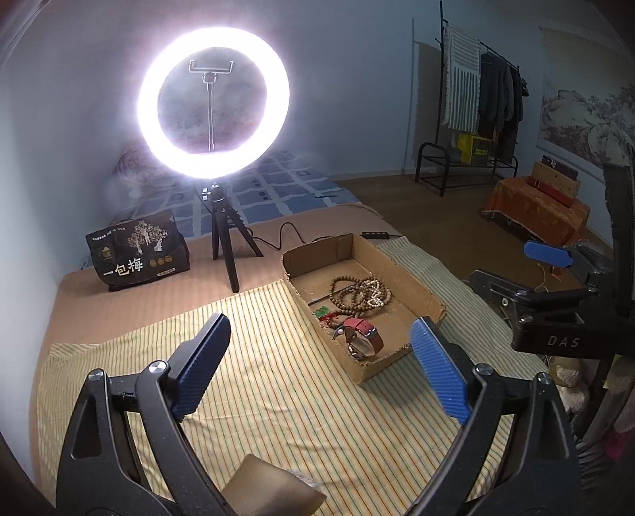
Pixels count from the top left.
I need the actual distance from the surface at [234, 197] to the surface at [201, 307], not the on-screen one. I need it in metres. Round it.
Around 0.57 metres
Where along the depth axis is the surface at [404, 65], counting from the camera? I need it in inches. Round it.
Around 61 inches
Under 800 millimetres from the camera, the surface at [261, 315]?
Yes
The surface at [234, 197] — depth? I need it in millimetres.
Around 883 millimetres
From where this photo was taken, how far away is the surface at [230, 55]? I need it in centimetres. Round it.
Around 26 centimetres
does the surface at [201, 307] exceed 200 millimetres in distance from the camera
Yes
